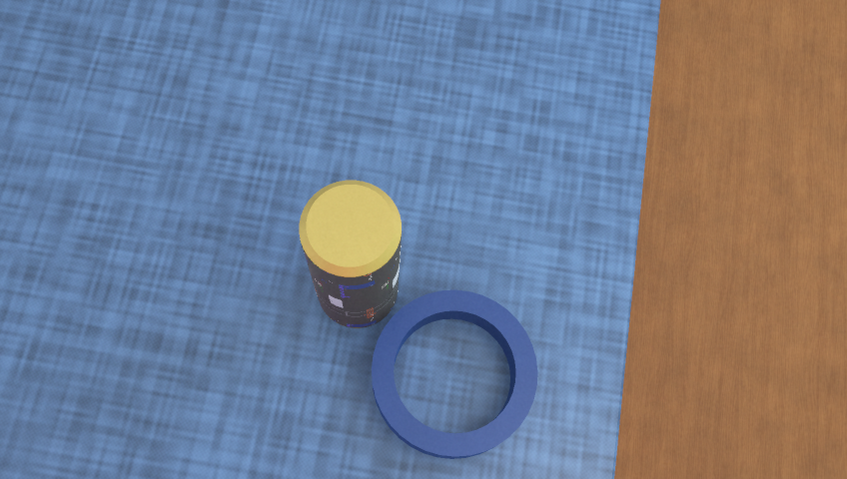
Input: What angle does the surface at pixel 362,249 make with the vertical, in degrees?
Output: 90
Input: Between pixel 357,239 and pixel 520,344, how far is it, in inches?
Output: 6.0
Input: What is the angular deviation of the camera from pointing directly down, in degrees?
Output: 18
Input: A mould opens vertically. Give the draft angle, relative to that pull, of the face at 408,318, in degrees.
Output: 90
